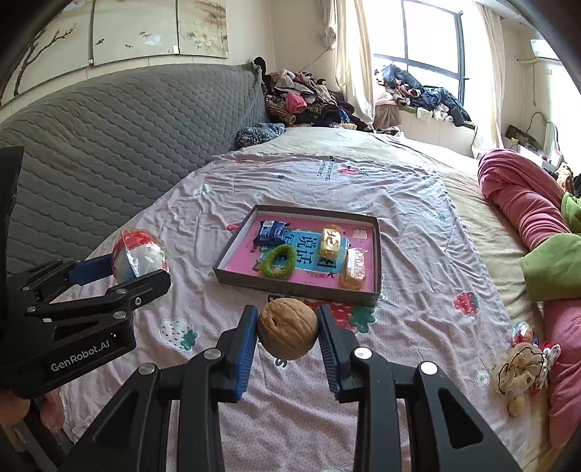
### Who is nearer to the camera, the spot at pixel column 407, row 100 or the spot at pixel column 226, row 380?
Should be the spot at pixel column 226, row 380.

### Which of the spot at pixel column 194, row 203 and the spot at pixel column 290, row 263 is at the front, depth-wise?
The spot at pixel column 290, row 263 is nearer the lens.

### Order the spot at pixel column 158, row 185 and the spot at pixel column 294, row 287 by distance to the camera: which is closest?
The spot at pixel column 294, row 287 is nearer.

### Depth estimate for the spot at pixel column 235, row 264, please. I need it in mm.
Its depth is about 447 mm.

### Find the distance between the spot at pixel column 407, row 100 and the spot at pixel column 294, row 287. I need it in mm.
Looks like 2790 mm.

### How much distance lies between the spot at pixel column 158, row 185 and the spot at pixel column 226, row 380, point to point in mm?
Close to 910 mm.

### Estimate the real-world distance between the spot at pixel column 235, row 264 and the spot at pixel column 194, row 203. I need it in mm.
Close to 331 mm.

